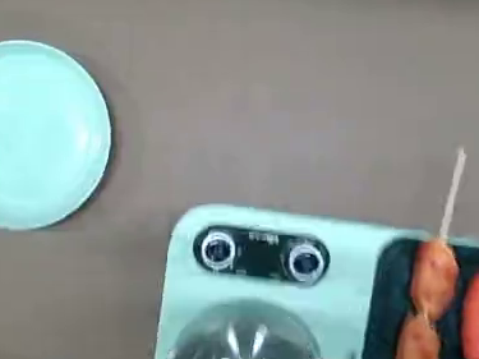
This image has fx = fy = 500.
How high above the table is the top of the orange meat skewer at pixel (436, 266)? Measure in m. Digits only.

0.085

